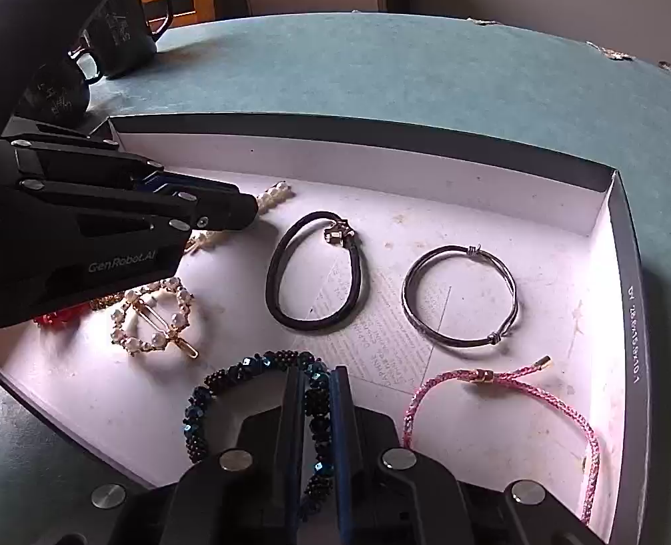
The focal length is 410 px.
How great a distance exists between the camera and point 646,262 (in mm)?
163

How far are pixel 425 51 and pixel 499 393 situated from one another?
12.79 inches

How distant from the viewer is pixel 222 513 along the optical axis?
0.062m

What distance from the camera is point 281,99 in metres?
0.293

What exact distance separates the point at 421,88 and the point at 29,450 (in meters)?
0.333

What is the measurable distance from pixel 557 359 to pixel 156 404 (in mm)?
154

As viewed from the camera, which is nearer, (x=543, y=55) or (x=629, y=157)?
(x=629, y=157)

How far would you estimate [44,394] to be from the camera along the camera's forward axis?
0.146 m

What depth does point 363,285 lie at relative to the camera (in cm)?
16.8

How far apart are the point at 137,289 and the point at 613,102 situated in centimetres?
37.3

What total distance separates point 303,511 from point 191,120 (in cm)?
20.3

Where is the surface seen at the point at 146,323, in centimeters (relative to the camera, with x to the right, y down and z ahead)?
(-8.3, 2.2, 16.6)

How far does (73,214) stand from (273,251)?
10.1 cm

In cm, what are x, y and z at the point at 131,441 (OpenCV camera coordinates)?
(-7.6, 6.4, 13.2)

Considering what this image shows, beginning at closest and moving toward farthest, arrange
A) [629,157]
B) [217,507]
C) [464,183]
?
[217,507], [464,183], [629,157]

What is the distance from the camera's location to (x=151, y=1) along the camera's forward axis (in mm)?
627

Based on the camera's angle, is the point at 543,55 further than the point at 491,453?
Yes

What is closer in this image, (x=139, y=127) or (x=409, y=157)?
(x=409, y=157)

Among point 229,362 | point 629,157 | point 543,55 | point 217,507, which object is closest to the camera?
point 217,507

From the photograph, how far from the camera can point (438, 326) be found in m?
0.152

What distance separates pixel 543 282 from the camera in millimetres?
160

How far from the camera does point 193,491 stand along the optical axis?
0.066 m

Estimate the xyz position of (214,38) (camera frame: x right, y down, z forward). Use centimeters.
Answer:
(-14.8, -29.7, 44.2)
